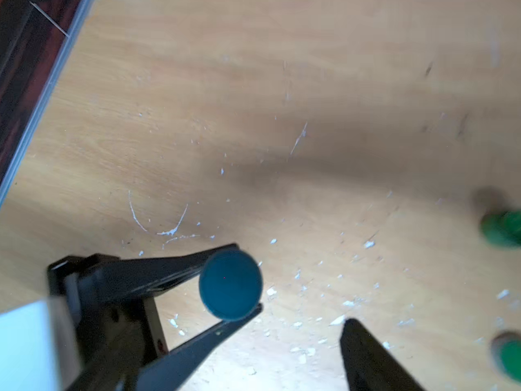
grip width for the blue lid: 3.1 cm.
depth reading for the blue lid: 13.3 cm.
